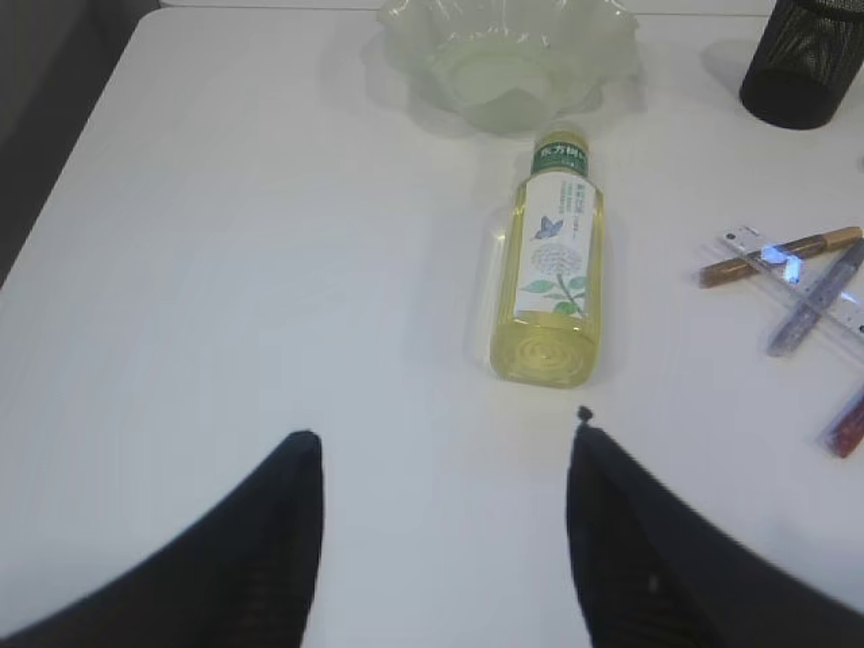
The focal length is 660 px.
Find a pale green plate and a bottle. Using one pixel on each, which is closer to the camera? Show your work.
Pale green plate: pixel (504, 56), depth ≈ 61.9 cm
Bottle: pixel (547, 261), depth ≈ 38.4 cm
Comparison: 38.4 < 61.9
Answer: bottle
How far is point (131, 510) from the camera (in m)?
0.353
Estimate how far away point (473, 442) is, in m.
0.378
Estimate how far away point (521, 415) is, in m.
0.390
